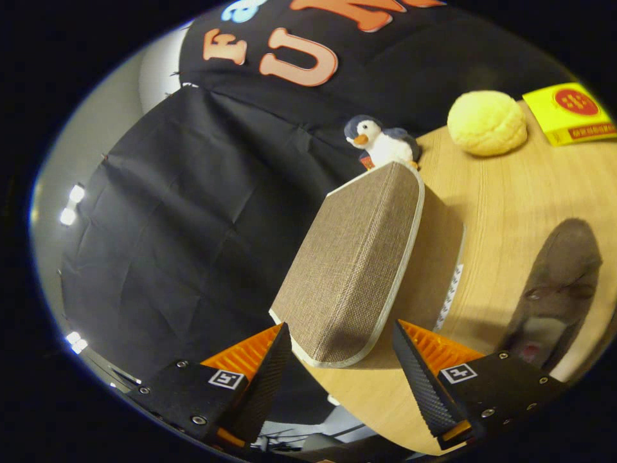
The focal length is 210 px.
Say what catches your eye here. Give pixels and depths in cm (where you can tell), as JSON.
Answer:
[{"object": "wooden table", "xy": [500, 186], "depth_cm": 23.7}, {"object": "yellow carton", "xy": [571, 113]}, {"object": "storage box", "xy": [439, 257], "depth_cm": 24.7}, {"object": "penguin plush", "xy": [379, 143], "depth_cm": 49.0}, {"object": "dark grey-brown shoe", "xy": [555, 283]}, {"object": "yellow round plush", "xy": [486, 121], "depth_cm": 20.9}]

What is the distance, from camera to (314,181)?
3.395 feet

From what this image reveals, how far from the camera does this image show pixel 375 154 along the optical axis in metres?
0.52

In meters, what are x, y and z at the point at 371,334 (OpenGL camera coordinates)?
(0.059, -0.117, -0.178)

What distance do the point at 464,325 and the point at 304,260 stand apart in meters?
0.26

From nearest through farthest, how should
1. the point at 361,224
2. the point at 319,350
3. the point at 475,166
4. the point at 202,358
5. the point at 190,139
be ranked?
1. the point at 319,350
2. the point at 361,224
3. the point at 475,166
4. the point at 202,358
5. the point at 190,139

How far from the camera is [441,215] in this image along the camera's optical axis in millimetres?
259

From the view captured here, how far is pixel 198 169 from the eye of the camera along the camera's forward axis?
90.0 cm

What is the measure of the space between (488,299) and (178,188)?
1.14 metres

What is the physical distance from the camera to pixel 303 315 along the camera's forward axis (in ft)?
0.75

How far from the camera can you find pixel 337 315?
178 mm

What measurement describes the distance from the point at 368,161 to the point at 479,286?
497mm

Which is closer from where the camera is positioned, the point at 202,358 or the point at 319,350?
the point at 319,350

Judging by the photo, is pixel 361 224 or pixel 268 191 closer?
pixel 361 224

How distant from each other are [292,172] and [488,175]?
892mm

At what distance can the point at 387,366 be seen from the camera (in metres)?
0.19

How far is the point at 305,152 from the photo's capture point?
984mm

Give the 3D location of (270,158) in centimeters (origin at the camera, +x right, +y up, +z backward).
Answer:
(-20.3, 42.8, -102.0)
